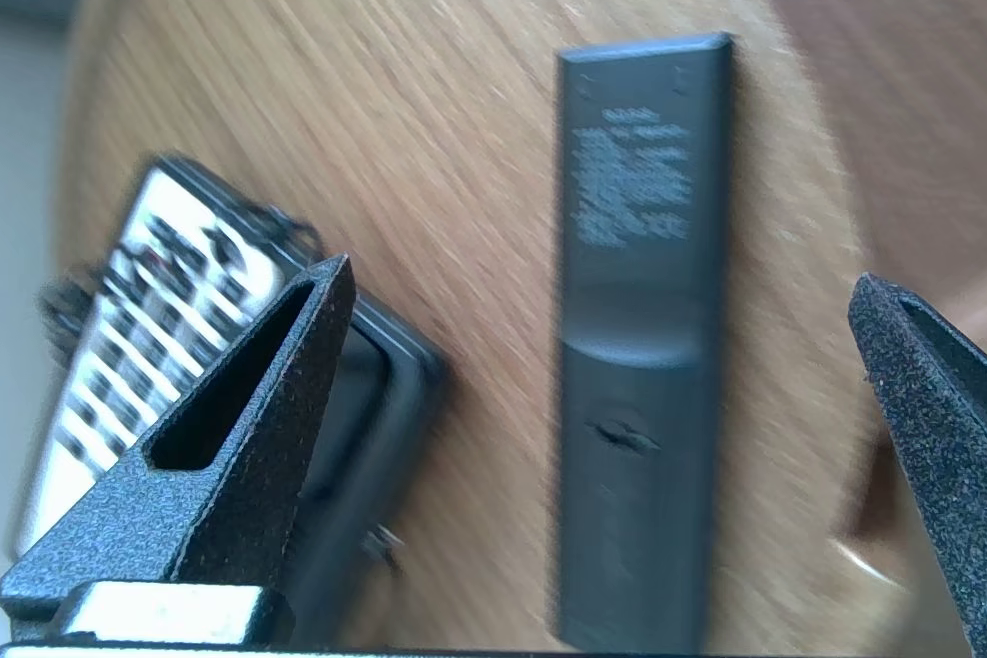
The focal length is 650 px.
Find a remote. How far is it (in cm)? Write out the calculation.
Position in the image: (638, 338)
Edge pixels: (559, 343), (721, 344)
Size in the image = sqrt((721 - 559)^2 + (344 - 343)^2) = 162 px
Real size: about 4.6 cm
Depth = focal length * real size / size in the image = 650 * 4.6 / 162 = 18.5 cm
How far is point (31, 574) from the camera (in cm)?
6.6
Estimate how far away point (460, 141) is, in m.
0.241
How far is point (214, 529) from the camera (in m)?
0.076
